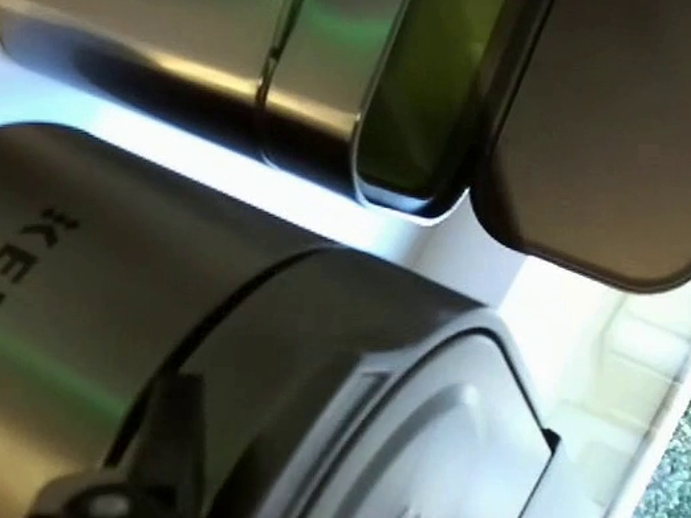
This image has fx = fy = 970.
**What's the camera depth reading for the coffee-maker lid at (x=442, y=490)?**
21.2 cm

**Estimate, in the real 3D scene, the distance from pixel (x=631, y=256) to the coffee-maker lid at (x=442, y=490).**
25.8 cm

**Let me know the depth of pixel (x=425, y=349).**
19.1 cm

